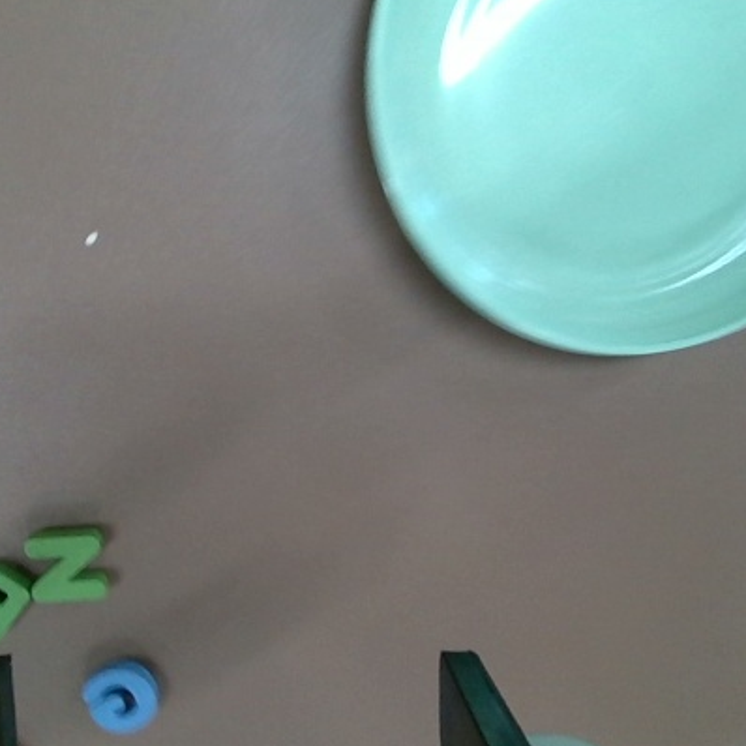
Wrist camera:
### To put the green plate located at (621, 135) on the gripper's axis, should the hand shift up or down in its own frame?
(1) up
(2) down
1

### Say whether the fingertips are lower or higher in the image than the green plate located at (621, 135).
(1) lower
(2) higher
1

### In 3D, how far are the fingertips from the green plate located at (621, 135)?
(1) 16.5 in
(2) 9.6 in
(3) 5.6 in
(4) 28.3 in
2

